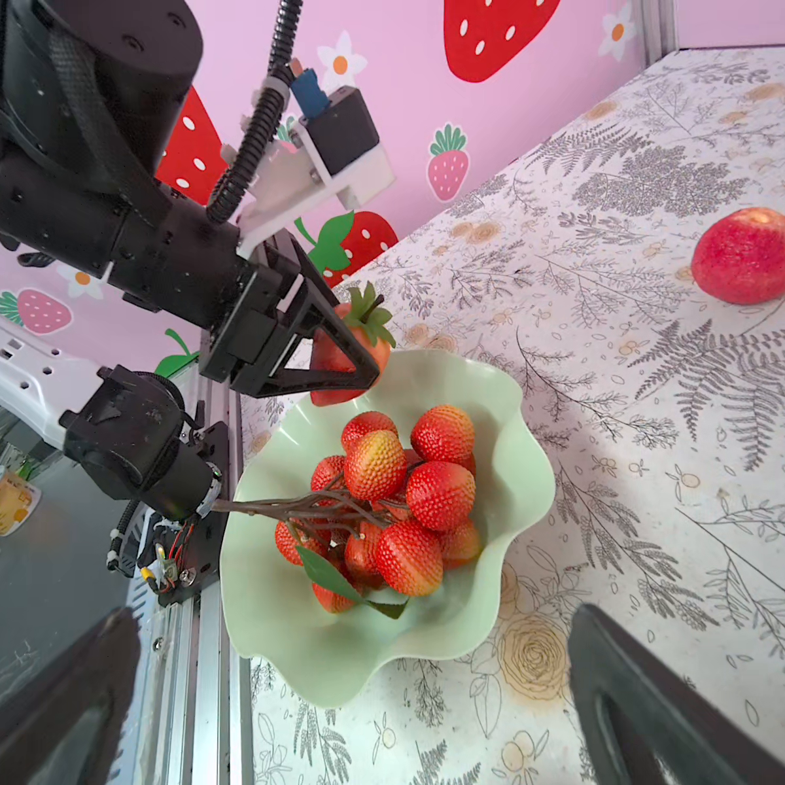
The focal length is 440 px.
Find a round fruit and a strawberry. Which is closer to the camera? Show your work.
Round fruit: pixel (441, 437), depth ≈ 27.3 cm
Strawberry: pixel (407, 557), depth ≈ 24.0 cm
Comparison: 24.0 < 27.3
Closer: strawberry
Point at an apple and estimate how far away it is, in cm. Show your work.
Pixel: (751, 252)
Edge pixels: (733, 213), (762, 302)
Size in the image = √((762 - 733)² + (302 - 213)²) = 94 px
Physical size ≈ 5.7 cm
Depth = focal length · physical size / size in the image = 440 · 5.7 / 94 = 26.7 cm
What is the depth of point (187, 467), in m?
0.416
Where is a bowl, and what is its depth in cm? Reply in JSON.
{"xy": [328, 649], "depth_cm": 25.1}
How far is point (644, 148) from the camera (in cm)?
47.5
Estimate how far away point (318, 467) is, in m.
0.297
